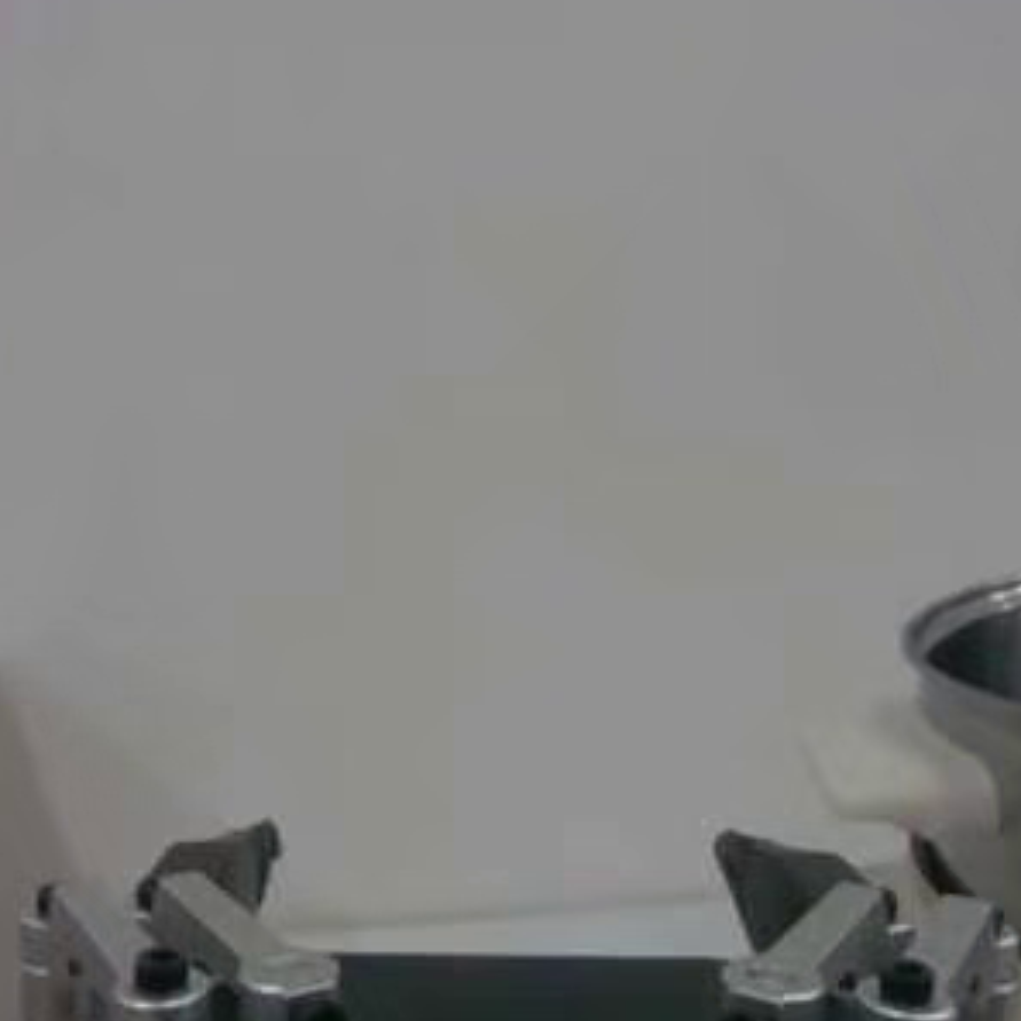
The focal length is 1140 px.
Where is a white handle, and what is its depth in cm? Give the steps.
Position in the image: (892, 771)
Endpoints: (813, 766), (984, 766)
Apparent size = 984 - 813 = 171 px
Actual size ~ 4.9 cm
Depth = focal length * actual size / apparent size = 1140 * 4.9 / 171 = 32.7 cm
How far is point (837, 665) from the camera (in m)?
0.669
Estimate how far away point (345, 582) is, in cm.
69.3
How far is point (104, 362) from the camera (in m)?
0.689
